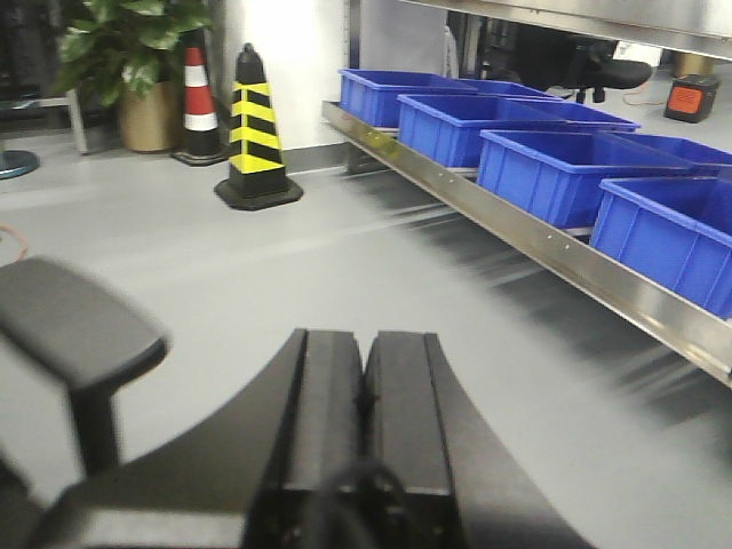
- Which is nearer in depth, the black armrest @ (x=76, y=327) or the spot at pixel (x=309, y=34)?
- Going with the black armrest @ (x=76, y=327).
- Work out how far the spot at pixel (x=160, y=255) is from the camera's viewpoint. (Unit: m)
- Its depth is about 2.060m.
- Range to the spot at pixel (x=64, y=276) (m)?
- Depth: 0.733m.
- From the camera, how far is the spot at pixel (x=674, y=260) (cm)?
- I'd say 121.7cm.
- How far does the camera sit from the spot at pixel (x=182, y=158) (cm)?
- Depth: 295.5cm.
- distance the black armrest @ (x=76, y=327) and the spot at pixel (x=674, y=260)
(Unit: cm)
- About 115.9cm apart.
